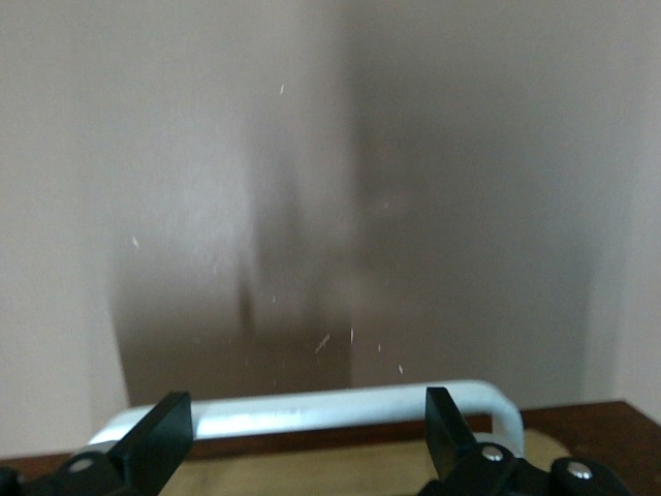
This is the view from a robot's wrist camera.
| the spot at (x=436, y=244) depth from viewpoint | 29.1cm |
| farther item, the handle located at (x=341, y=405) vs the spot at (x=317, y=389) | The spot at (x=317, y=389) |
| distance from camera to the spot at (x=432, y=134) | 27.4cm |
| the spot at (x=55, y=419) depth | 29.8cm |
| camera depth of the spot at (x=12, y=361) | 28.7cm |
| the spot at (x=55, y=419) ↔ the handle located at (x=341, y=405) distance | 25.9cm |
